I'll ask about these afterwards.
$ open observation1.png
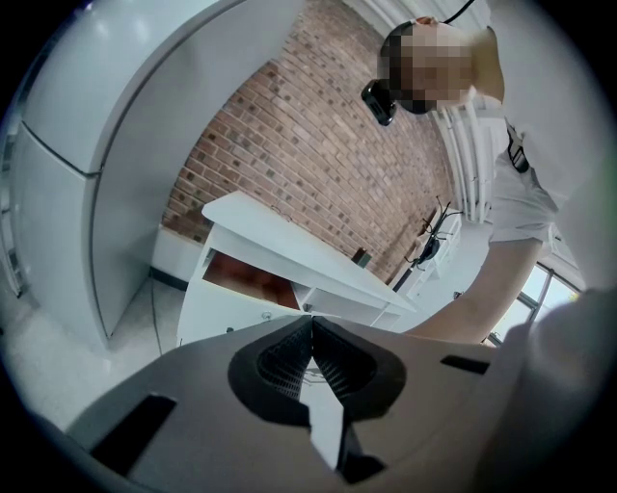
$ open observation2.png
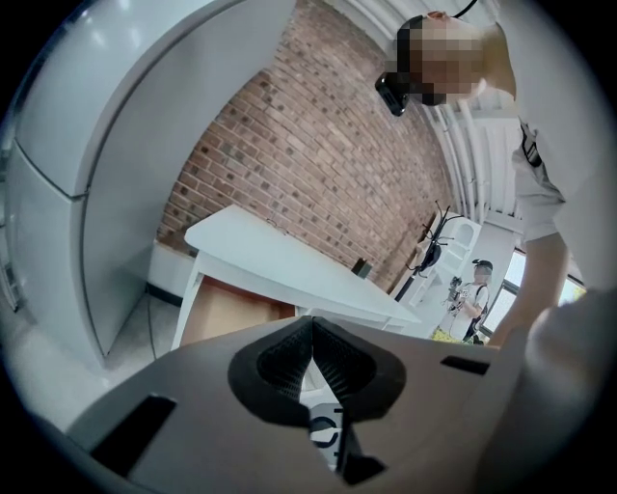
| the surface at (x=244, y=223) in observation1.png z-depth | 298mm |
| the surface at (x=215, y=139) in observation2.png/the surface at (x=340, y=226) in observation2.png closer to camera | the surface at (x=215, y=139) in observation2.png |
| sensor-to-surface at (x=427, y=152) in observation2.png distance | 1134mm |
